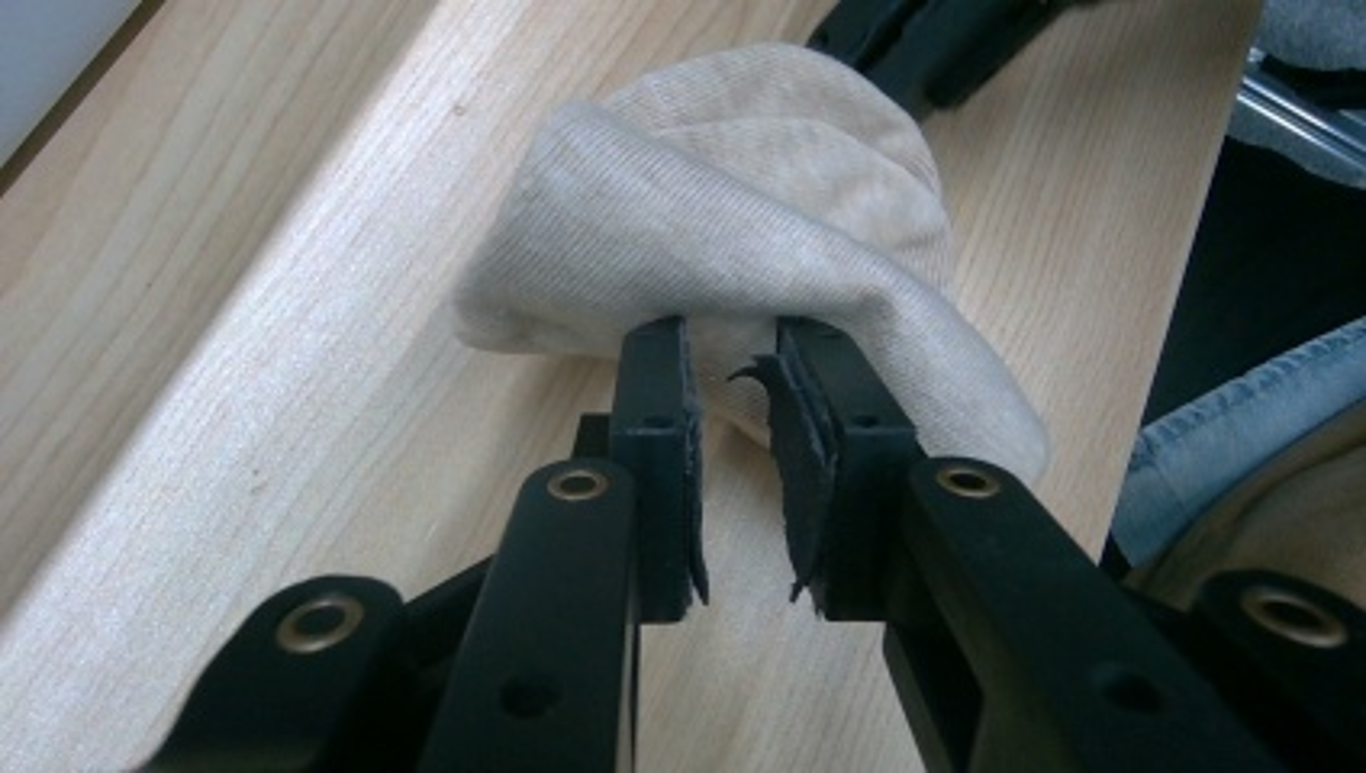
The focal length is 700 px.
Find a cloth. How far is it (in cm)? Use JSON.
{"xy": [723, 201], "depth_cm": 9.1}
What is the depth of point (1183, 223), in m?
0.162
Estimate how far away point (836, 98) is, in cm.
11.4
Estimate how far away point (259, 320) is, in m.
0.129
